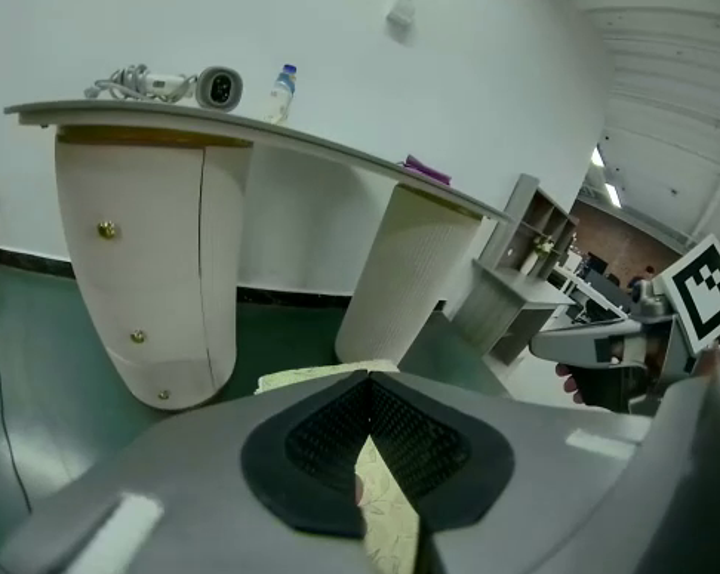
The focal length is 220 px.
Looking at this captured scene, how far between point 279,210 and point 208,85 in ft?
1.972

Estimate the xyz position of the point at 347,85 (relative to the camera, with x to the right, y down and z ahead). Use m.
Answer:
(-0.048, -0.700, 0.600)

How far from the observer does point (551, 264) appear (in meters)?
1.544

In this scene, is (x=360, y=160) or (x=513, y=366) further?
(x=513, y=366)

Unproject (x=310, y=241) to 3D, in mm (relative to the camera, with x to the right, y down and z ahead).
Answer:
(-210, -189, 918)

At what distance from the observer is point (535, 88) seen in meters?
0.736

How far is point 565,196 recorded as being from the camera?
130.4 cm

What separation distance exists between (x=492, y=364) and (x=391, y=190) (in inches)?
63.17

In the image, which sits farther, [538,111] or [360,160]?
[538,111]

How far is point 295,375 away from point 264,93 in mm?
823

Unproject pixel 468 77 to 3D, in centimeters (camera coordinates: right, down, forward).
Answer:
(47.0, -89.3, 66.3)

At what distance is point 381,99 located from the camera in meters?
0.660

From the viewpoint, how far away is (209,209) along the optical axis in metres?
0.325

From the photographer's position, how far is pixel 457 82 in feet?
2.190

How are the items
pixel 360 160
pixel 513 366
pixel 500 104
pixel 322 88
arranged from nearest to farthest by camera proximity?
pixel 360 160, pixel 322 88, pixel 500 104, pixel 513 366

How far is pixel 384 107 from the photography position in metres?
0.679

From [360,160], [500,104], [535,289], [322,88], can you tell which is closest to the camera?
[360,160]

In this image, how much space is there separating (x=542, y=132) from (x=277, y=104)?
1450 mm

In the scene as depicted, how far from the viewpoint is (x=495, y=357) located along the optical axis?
1.727 meters

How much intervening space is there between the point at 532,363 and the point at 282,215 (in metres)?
2.433

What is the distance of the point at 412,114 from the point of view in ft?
2.361

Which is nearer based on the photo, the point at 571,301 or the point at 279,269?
the point at 279,269

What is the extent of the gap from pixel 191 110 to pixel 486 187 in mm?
1272
